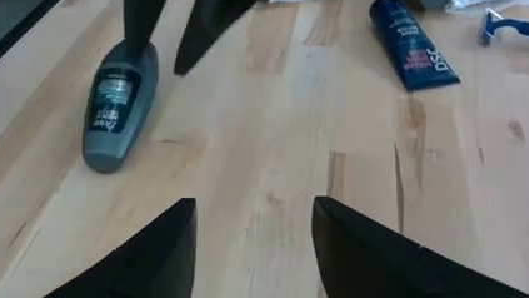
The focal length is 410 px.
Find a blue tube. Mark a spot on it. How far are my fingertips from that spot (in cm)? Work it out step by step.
Where the fingertips would meet: pixel (263, 219), depth ~ 10.9 cm
Blue tube: pixel (424, 71), depth ~ 32.4 cm
Forward = object depth - fingertip depth = 32.4 - 10.9 = 21.5 cm
Right of the fingertips ~ 15.0 cm
Down from the fingertips ~ -8.1 cm
Distance = sqrt(forward**2 + right**2 + down**2) = sqrt(21.5**2 + 15.0**2 + (-8.1)**2) = 27.4 cm
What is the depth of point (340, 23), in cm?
39.7
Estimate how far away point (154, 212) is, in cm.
25.9
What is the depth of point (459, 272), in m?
0.066
